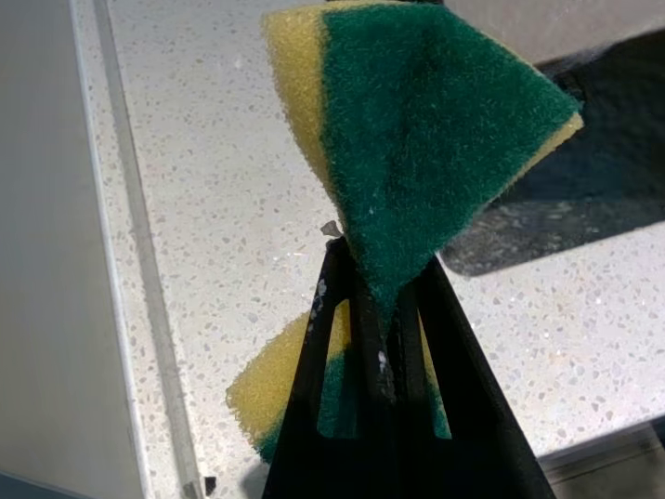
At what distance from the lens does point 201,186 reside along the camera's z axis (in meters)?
0.378

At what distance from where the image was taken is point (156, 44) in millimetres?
438

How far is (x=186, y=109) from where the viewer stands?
40.8 centimetres

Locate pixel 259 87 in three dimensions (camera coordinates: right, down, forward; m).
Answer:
(-0.050, -0.110, 0.415)

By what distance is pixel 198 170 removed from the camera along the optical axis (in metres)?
0.384

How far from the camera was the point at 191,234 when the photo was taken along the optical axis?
1.190 ft

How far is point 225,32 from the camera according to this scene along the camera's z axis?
444 millimetres

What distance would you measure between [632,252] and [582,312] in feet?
0.164

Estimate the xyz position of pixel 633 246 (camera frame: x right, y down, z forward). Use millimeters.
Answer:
(170, -1, 342)

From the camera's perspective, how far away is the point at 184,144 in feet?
1.291

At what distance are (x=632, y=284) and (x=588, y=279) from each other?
0.078 feet

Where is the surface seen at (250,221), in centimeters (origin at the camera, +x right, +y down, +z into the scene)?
(-5.0, -1.7, 36.8)

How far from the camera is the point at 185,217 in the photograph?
36.8 centimetres

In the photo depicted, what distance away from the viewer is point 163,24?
44.9 cm

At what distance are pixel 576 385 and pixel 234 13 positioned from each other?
349mm
